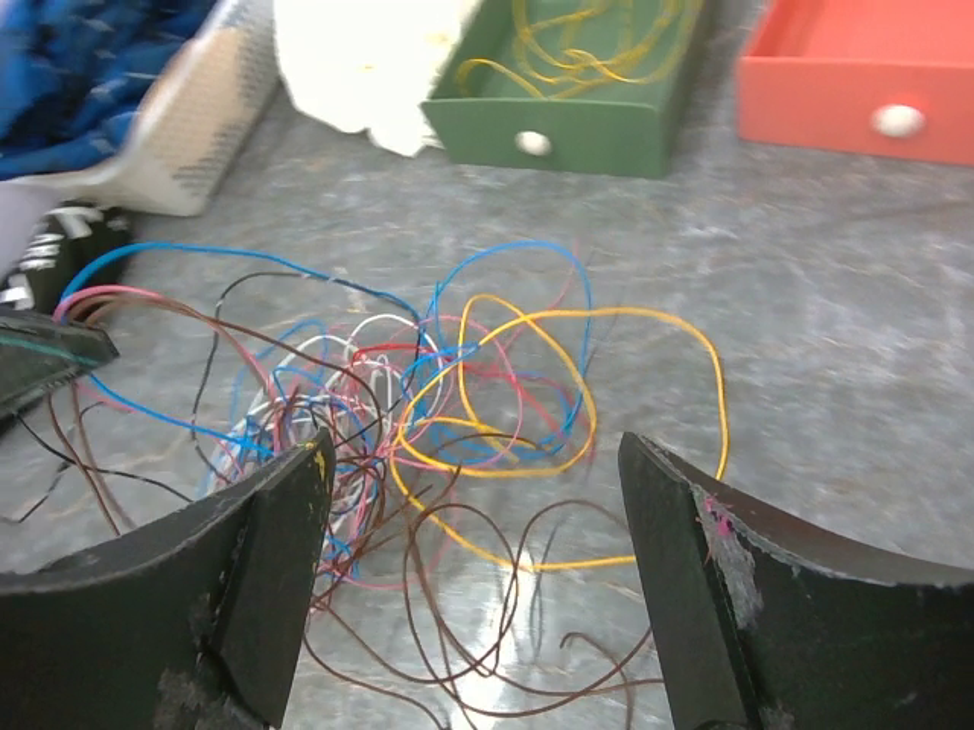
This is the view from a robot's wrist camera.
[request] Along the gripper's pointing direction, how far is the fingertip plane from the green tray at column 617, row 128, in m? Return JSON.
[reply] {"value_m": 0.295}
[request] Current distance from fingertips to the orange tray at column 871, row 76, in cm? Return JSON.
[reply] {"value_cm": 33.7}
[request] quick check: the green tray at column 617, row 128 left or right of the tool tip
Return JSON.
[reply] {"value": "right"}
